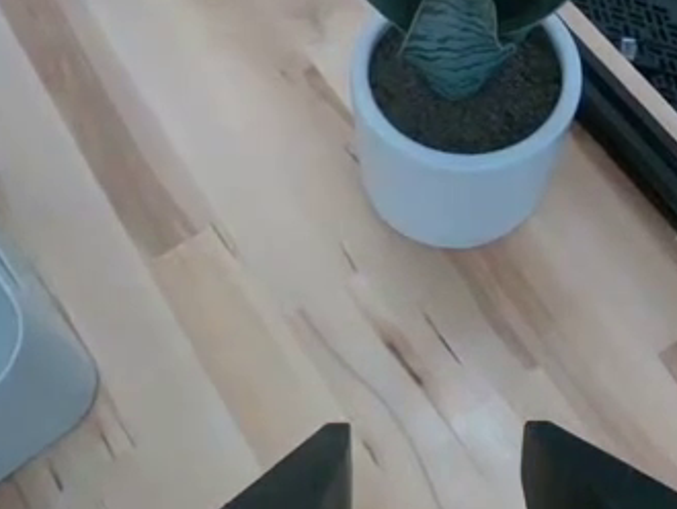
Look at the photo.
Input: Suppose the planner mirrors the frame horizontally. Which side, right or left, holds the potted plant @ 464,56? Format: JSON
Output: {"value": "left"}
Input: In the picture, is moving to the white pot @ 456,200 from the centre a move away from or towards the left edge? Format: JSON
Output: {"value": "away from"}
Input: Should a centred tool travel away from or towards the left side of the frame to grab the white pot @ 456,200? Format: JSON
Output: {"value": "away from"}
